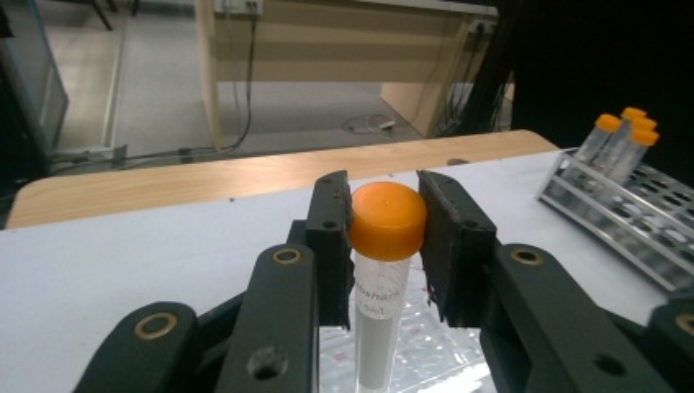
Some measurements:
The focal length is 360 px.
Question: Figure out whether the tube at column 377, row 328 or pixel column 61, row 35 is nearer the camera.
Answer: tube at column 377, row 328

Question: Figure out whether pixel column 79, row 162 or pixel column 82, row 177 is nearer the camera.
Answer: pixel column 82, row 177

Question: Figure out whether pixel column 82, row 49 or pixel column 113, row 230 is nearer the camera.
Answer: pixel column 113, row 230

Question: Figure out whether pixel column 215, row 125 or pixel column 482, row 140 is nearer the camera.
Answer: pixel column 482, row 140

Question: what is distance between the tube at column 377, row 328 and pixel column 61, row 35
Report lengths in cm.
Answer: 328.0

